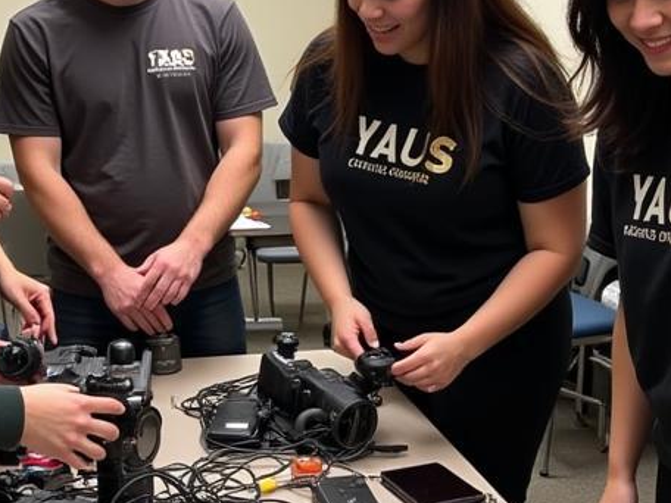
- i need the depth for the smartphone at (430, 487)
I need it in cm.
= 214.9
